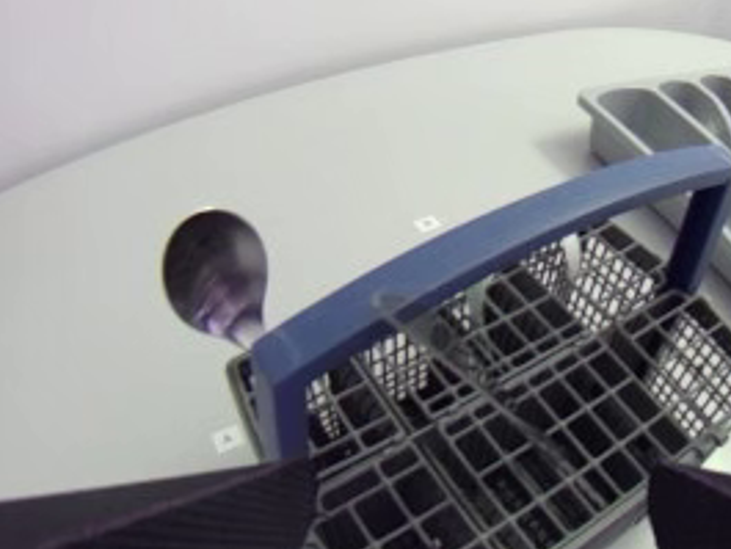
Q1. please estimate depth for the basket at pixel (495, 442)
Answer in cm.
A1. ~23.7 centimetres.

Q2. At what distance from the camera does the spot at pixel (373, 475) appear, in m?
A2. ~0.233 metres.

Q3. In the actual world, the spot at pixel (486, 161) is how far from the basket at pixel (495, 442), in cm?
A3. ~37.0 centimetres.

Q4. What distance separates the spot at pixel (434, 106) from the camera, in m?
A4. ~0.626 metres.

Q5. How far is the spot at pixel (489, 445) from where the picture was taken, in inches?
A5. ~9.4 inches.

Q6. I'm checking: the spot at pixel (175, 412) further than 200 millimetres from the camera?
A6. Yep.

